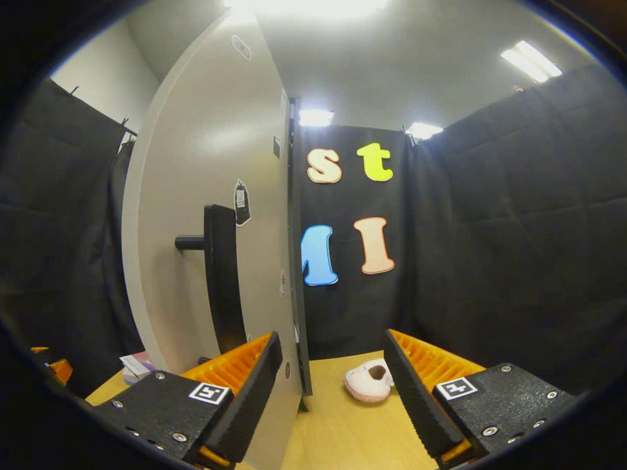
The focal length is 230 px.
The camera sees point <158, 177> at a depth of 0.109 meters.
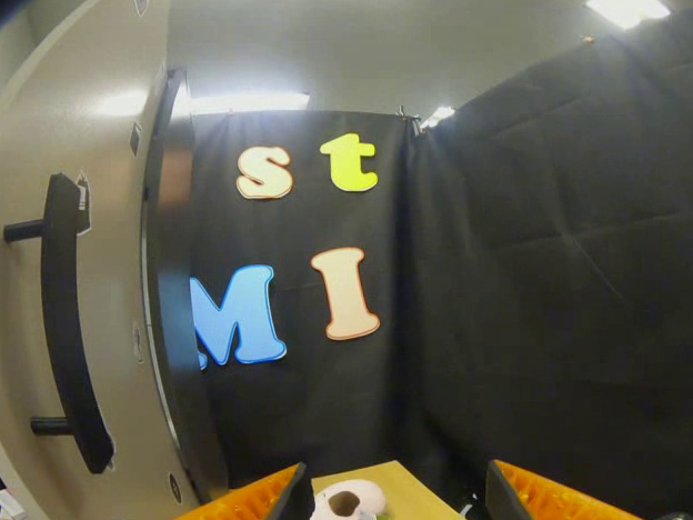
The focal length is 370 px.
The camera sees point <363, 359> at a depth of 0.915 meters.
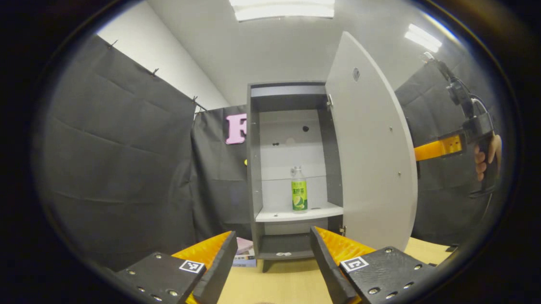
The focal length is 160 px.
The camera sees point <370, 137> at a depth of 0.361 meters.
